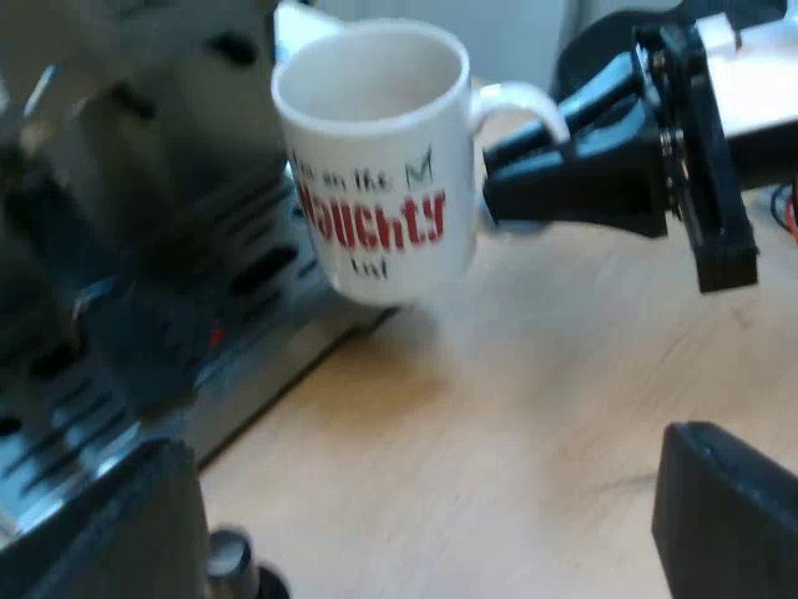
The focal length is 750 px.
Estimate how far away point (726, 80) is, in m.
0.28
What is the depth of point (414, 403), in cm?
47.2
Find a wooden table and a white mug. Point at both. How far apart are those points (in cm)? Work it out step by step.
Wooden table: pixel (499, 426), depth ≈ 46.3 cm
White mug: pixel (375, 162), depth ≈ 28.6 cm
Difference across the image ≈ 14.2 cm
Depth difference = 46.3 - 28.6 = 17.7 cm
Distance = sqrt(difference across the image^2 + depth difference^2) = sqrt(14.2^2 + 17.7^2) = 22.7 cm
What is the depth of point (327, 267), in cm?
35.5
